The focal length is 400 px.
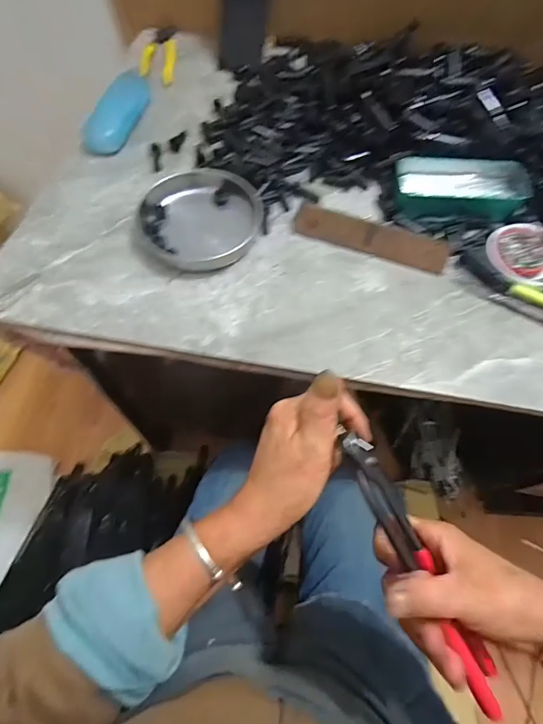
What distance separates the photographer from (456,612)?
9.78 inches

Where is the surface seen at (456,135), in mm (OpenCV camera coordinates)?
(232, -284, 503)

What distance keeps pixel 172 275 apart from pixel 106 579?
12.02 inches

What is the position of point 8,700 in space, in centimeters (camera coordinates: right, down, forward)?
(-14.5, 18.6, 22.1)

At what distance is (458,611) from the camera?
0.248m

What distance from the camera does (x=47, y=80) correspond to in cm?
81.2

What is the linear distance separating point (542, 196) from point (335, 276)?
304 mm

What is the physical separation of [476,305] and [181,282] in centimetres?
32.8

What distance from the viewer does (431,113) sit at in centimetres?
53.0

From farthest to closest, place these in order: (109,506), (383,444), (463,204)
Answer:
(383,444) → (109,506) → (463,204)

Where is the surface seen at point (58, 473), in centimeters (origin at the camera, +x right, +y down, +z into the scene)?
(-58.2, 30.6, 109.7)

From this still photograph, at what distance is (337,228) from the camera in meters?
0.472

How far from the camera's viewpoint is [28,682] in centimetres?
23.1

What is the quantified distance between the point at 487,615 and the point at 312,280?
0.333 metres

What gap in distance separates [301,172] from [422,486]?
911 millimetres

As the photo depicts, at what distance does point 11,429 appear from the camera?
1.212 m

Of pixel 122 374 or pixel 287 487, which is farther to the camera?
pixel 122 374

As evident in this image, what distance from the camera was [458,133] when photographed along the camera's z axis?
0.504 metres

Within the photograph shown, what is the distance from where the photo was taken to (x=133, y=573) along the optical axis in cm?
26.2

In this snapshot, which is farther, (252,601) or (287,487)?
(252,601)

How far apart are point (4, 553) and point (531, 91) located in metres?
1.442

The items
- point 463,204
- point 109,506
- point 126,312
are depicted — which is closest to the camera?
point 126,312

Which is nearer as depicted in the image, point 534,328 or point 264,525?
point 264,525
